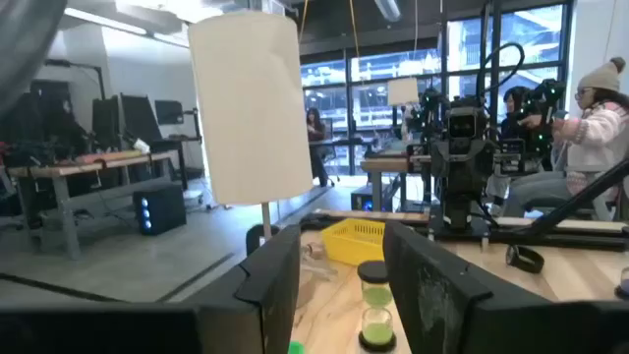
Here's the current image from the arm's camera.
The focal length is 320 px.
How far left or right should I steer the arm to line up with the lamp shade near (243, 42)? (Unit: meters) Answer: Relative to the jaws, the side-to-side position of the lamp shade near (243, 42) is 0.104 meters left.
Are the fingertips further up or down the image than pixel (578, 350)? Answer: In the image, the fingertips appear further up.
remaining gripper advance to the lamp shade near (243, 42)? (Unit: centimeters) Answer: The along-axis distance from the fingertips to the lamp shade near (243, 42) works out to 33.6 centimeters.
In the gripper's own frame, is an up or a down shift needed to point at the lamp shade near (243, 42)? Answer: In gripper coordinates, the vertical direction toward the lamp shade near (243, 42) is up.
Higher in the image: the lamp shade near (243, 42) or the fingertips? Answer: The lamp shade near (243, 42) is higher in the image.
